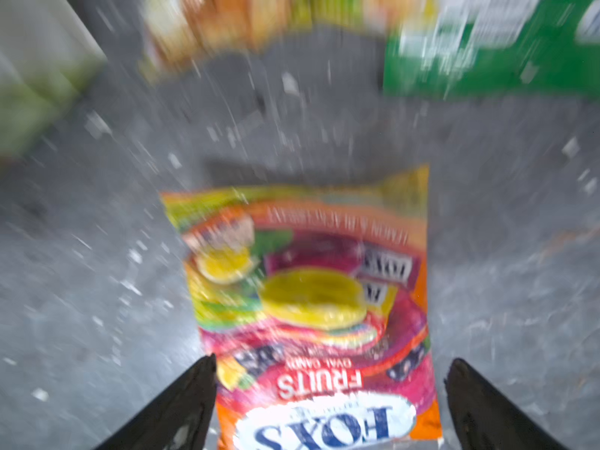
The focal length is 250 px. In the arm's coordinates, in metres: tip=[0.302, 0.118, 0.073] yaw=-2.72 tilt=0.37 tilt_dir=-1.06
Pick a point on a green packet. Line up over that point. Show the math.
Green packet: at (596, 47)
Going straight down, the gripper lands at: (331, 331)
Gap right in the picture ≈ 0.128 m
Gap up in the picture ≈ 0.128 m
Picture right, in the arm's axes = (cos(yaw), sin(yaw)) = (cos(-2.72), sin(-2.72)) = (-0.912, -0.409)
Picture up, in the arm's axes = (-sin(yaw), cos(yaw)) = (0.409, -0.912)
Move = gap right × picture right + gap up × picture up = 0.128 × (-0.912, -0.409) + 0.128 × (0.409, -0.912) = (-0.064, -0.169) m
Goal = tip + move = (0.302, 0.118) + (-0.064, -0.169) = (0.238, -0.051) m
Distance to move = √((-0.064)² + (-0.169)²) = 0.181 m
Lined up before moving (within 0.02 m)? 0.181 ≥ 0.02, so no
